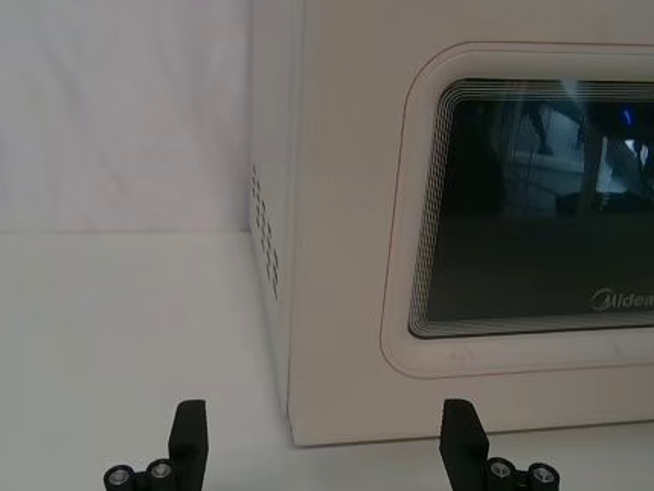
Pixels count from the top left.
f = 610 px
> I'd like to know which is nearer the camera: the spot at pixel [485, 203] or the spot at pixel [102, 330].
the spot at pixel [485, 203]
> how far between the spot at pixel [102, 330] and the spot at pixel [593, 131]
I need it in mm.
323 mm
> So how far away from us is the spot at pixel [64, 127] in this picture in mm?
502 mm
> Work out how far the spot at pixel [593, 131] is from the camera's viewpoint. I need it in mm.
270 mm
